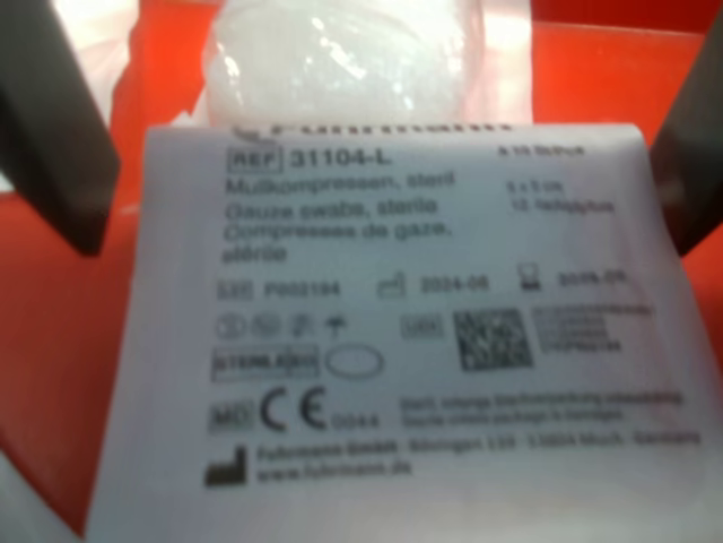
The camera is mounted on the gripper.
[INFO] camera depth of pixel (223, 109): 0.12 m
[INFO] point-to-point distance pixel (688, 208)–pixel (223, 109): 0.08 m
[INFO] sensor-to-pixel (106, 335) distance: 0.12 m
